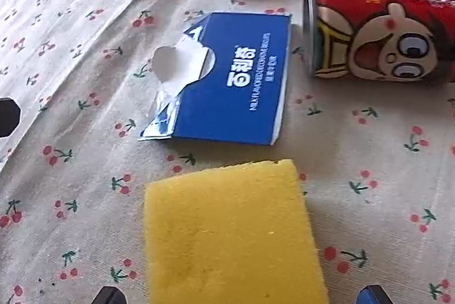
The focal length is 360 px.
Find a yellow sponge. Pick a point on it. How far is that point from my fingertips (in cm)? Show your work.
Where the fingertips would meet: pixel (245, 296), depth ≈ 12.9 cm
Yellow sponge: pixel (238, 292), depth ≈ 11.4 cm
Forward = object depth − fingertip depth = 11.4 − 12.9 = -1.5 cm
Right of the fingertips ≈ -0.2 cm
Down from the fingertips ≈ -0.6 cm
Straight-line distance = √(forward² + right² + down²) = √((-1.5)² + (-0.2)² + (-0.6)²) = 1.6 cm
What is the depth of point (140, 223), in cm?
16.0
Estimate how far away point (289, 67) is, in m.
0.19
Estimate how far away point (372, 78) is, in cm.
16.8
